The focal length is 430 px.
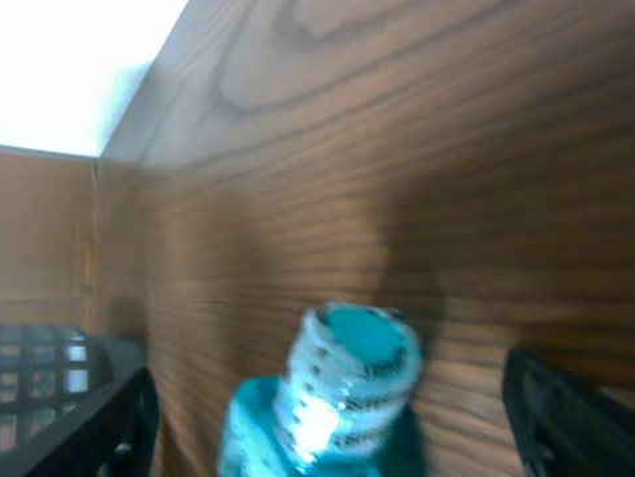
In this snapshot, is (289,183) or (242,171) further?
(242,171)

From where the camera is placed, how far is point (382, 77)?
0.459ft

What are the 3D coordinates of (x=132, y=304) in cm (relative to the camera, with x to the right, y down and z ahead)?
(-18.2, 6.4, 42.3)

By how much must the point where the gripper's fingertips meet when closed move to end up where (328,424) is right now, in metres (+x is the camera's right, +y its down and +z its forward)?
(0.002, 0.010, 0.007)

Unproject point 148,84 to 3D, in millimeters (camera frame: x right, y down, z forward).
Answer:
(-165, -151, 419)

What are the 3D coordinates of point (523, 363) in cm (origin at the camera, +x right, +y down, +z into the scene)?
(4.5, 2.7, 9.3)

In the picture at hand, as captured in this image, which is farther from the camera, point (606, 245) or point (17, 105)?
point (17, 105)

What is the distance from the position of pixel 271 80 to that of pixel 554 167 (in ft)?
0.48

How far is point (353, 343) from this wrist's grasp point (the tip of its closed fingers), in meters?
0.01

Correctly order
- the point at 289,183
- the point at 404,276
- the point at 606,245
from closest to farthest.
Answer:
the point at 606,245 < the point at 404,276 < the point at 289,183

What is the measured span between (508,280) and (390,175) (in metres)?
0.05

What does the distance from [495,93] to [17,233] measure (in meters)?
0.73

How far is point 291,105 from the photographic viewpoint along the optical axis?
187 millimetres

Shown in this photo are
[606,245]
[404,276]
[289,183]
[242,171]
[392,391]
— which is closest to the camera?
[606,245]

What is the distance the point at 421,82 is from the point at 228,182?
14.0 cm

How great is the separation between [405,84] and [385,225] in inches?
1.73

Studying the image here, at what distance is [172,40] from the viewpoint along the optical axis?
353 millimetres

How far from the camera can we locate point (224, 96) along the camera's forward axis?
25.2 cm

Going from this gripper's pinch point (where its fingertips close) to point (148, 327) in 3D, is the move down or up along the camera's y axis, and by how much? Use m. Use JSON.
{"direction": "down", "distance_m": 0.041}

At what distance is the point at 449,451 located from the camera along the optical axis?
0.11 m

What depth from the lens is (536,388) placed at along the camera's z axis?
8.8cm

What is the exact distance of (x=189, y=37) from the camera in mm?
315

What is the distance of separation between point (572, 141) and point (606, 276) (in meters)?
0.03

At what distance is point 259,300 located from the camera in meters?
0.20

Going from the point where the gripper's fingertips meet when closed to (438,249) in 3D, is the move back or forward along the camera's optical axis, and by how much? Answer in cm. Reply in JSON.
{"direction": "forward", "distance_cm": 2.3}

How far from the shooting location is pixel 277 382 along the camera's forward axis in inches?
5.47

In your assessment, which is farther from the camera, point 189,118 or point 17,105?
point 17,105
